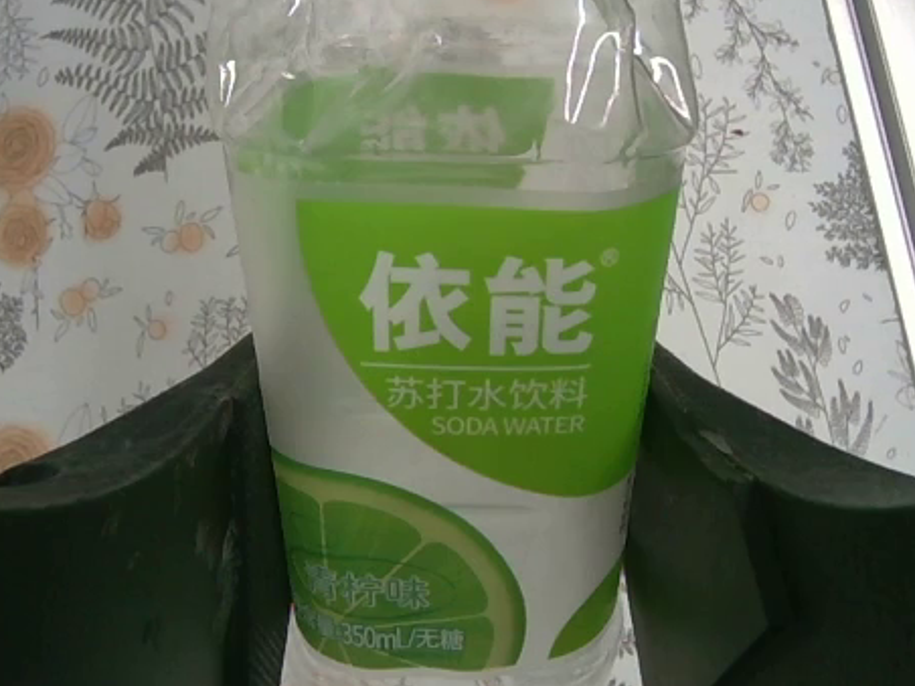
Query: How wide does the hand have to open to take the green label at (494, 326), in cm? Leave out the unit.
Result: 3.8
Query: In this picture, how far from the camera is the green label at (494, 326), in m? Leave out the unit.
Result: 0.089
